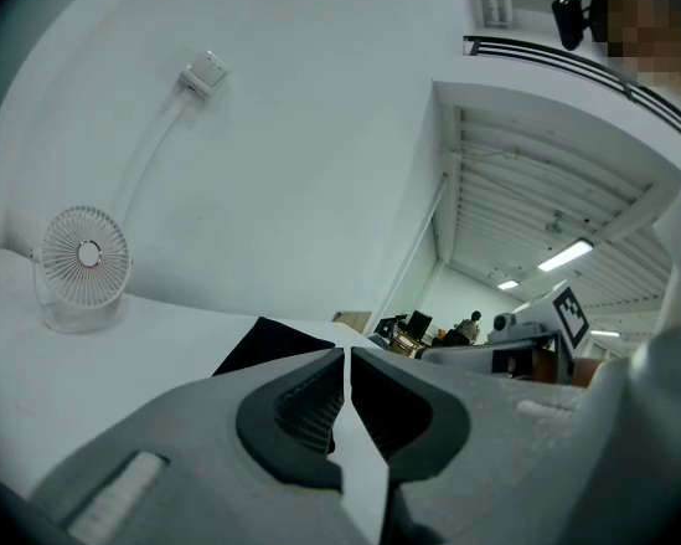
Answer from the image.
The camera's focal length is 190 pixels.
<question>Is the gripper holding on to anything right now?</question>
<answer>No, there is nothing held between its fingers.</answer>
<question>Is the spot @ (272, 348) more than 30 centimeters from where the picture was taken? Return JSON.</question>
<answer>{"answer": true}</answer>
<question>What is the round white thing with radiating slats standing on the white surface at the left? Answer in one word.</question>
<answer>Fan</answer>
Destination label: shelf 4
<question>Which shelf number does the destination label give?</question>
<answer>Shelf 4</answer>
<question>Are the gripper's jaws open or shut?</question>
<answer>Closed, or very nearly so</answer>
